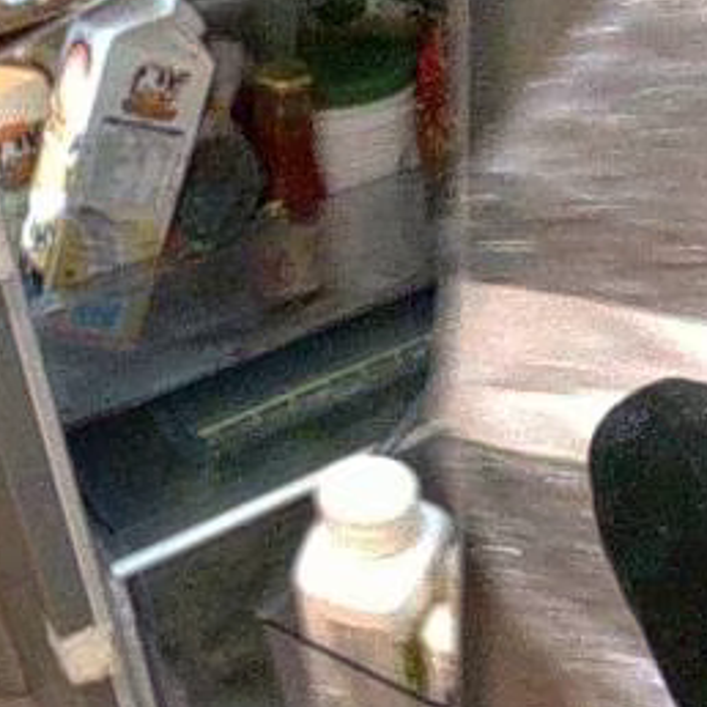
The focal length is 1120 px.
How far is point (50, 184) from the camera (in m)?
0.668
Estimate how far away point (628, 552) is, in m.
0.095
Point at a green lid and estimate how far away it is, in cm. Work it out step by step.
Pixel: (357, 72)
Opposite edges: (313, 73), (415, 73)
Span in pixels = 415 - 313 = 102 px
Actual span ≈ 6.9 cm
Depth = focal length * actual span / span in pixels = 1120 * 6.9 / 102 = 75.8 cm
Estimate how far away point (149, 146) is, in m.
0.650
